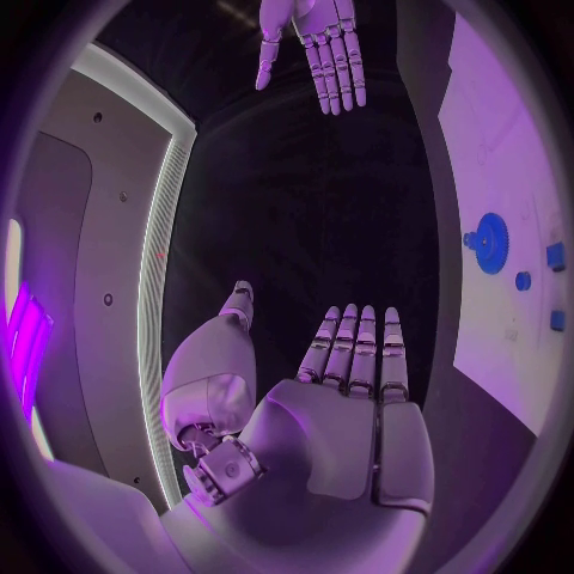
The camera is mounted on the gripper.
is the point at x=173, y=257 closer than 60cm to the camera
no

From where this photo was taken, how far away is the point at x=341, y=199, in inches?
22.3

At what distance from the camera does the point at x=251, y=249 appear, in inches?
29.2

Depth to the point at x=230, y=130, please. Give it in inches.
35.7

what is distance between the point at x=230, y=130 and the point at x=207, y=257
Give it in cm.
75.2

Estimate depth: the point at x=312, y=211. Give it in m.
0.616

